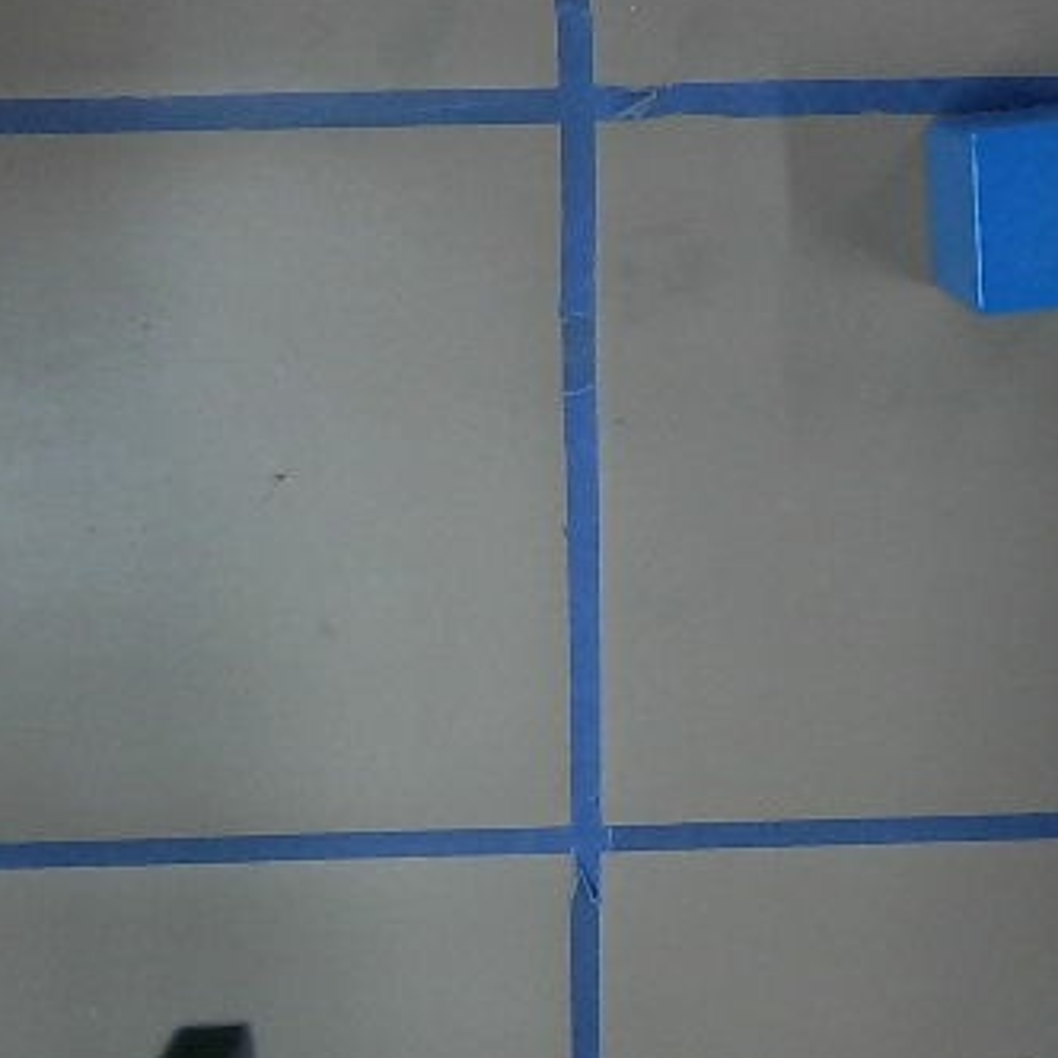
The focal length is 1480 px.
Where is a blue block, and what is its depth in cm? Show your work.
Pixel: (1043, 199)
Opposite edges: (1040, 109), (1046, 307)
Span in the image = √((1046 - 1040)² + (307 - 109)²) = 198 px
Actual span ≈ 5.1 cm
Distance from the camera = focal length · actual span / span in the image = 1480 · 5.1 / 198 = 38.1 cm
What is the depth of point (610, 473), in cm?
45.9
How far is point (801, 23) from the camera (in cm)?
42.0
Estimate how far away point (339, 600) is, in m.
0.470
